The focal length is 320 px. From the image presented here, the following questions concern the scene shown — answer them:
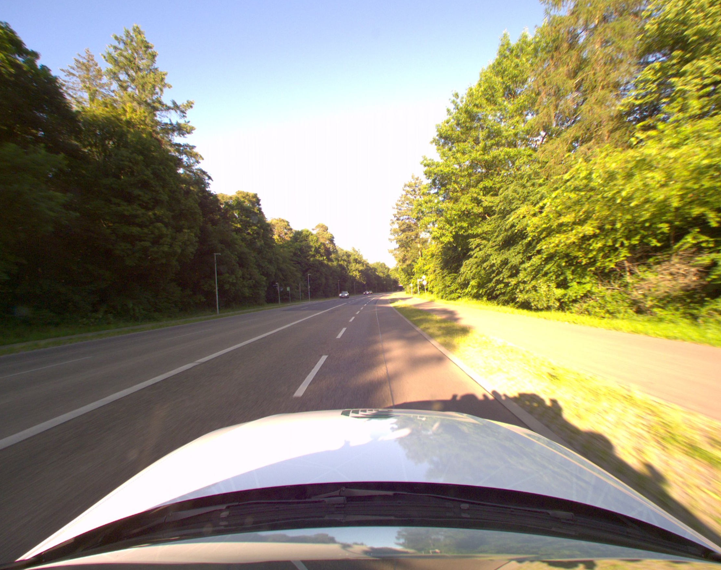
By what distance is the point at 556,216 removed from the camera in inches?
583

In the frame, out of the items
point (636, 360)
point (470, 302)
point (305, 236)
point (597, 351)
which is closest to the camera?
point (636, 360)

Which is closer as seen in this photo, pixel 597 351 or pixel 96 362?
pixel 597 351

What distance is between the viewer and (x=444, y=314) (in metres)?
19.2

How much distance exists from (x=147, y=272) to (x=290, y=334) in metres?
16.4

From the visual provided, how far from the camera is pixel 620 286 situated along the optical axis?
14.5m

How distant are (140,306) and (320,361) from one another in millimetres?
20344

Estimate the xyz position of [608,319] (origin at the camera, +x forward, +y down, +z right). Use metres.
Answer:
(12.36, 1.34, 9.72)

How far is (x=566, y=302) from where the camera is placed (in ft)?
48.5

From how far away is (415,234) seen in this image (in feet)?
231

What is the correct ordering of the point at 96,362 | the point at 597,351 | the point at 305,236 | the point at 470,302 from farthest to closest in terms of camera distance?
the point at 305,236 → the point at 470,302 → the point at 96,362 → the point at 597,351

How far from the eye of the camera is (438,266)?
124 feet

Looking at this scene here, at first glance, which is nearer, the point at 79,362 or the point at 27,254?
the point at 79,362

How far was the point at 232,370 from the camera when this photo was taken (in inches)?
257

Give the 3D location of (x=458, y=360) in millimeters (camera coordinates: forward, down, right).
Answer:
(7037, 1653, 2180)

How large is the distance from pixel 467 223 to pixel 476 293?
304 inches

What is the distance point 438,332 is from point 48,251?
18.3 meters

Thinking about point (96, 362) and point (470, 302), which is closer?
point (96, 362)

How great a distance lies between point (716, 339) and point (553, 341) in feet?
10.6

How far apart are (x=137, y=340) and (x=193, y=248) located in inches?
476

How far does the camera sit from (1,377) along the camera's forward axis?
6431mm

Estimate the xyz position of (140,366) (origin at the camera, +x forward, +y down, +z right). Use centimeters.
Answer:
(703, 179, -488)

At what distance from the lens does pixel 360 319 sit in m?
18.2
